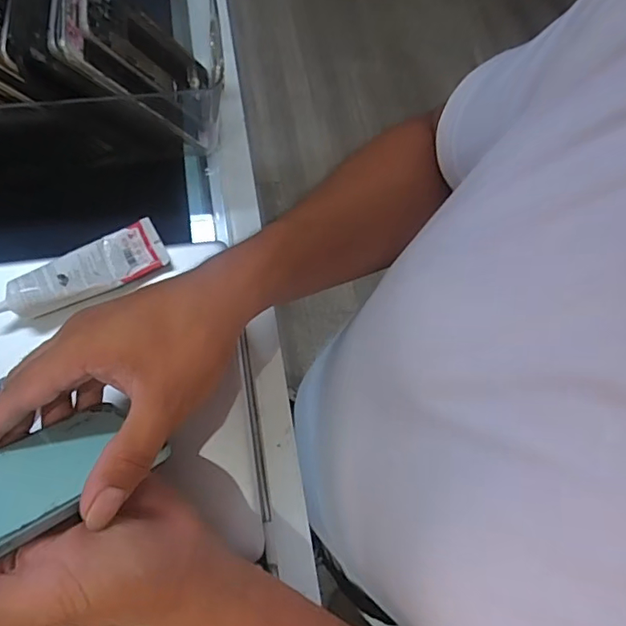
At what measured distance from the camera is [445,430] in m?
0.250

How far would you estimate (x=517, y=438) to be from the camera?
216 millimetres

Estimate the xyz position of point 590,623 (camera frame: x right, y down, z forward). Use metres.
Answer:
(0.087, 0.099, 0.191)

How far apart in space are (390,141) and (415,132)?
0.063 ft

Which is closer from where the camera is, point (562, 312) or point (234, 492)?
point (562, 312)

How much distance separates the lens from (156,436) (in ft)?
0.803

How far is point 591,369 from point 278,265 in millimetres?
171

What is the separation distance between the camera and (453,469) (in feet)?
0.802

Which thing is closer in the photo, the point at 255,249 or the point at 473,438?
the point at 473,438

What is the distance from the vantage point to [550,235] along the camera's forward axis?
0.715ft

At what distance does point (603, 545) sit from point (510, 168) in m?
0.157

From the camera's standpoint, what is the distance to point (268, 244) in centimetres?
31.0

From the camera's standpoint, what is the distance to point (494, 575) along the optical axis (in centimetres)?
22.1

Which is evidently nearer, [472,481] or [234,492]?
[472,481]

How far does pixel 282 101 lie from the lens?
1594mm

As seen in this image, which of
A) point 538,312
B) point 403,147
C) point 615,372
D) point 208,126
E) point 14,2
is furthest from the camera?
point 208,126

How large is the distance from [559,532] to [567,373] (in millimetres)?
55

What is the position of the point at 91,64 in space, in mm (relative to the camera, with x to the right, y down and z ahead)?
(-148, -166, 316)

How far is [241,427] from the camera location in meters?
0.359

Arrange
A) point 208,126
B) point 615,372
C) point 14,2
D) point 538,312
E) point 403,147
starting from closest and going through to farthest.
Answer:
point 615,372, point 538,312, point 14,2, point 403,147, point 208,126

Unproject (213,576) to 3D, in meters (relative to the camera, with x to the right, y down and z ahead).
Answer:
(-0.051, 0.129, 0.261)

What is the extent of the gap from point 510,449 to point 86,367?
0.195 m

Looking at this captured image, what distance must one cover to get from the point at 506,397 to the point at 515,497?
0.037 meters
